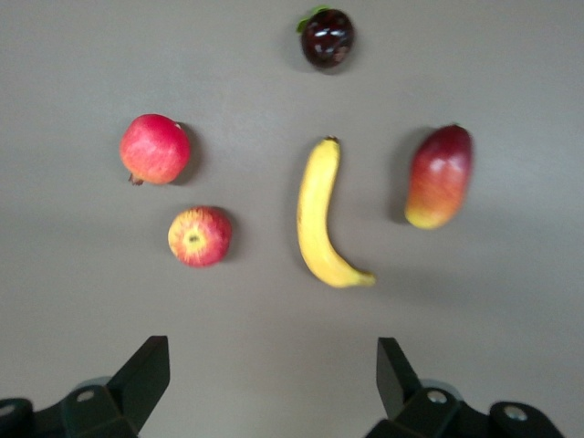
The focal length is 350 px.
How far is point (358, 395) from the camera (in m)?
0.498
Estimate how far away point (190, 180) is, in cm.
45.8
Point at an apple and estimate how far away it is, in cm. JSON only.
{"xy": [200, 235], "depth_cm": 40.6}
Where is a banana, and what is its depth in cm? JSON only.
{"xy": [321, 219], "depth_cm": 42.2}
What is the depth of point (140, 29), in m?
0.429
